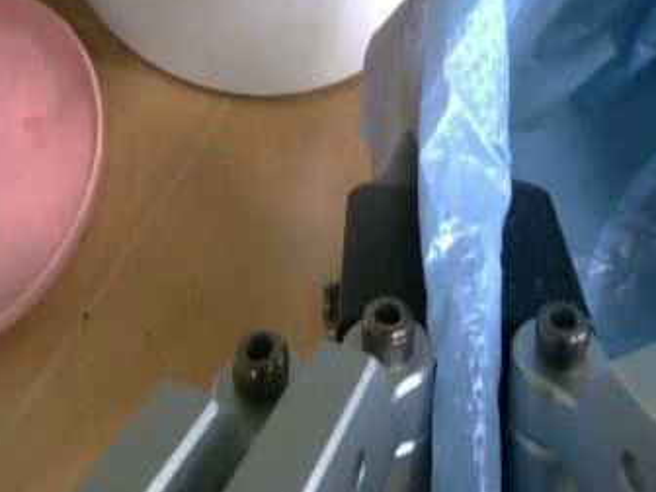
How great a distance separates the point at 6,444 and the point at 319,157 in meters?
0.244

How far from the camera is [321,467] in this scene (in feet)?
0.242

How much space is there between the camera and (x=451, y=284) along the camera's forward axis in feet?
0.315

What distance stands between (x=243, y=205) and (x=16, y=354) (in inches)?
6.26

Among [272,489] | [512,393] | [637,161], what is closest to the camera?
[272,489]

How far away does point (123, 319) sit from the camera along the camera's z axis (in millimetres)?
436

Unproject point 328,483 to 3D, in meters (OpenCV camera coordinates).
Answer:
(0.000, 0.020, 0.075)

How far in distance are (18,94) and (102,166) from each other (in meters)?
0.073

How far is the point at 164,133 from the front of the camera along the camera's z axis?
477 mm

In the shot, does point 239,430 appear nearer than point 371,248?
Yes

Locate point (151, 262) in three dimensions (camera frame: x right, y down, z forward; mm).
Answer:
(-119, 7, 448)

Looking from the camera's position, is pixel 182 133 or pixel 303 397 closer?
pixel 303 397

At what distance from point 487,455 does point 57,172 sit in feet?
1.380

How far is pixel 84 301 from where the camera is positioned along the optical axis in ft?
1.434

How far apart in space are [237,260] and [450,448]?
14.44 inches

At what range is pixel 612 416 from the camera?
78mm

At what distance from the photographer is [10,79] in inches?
18.58

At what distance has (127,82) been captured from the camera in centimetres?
48.8

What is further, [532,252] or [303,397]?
[532,252]

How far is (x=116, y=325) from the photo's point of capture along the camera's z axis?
0.435 metres

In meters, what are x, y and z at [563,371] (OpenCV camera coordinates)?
(0.034, 0.013, 0.089)

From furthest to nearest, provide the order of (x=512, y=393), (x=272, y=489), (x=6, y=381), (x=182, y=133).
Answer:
(x=182, y=133)
(x=6, y=381)
(x=512, y=393)
(x=272, y=489)

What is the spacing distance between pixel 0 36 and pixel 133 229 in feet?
0.486
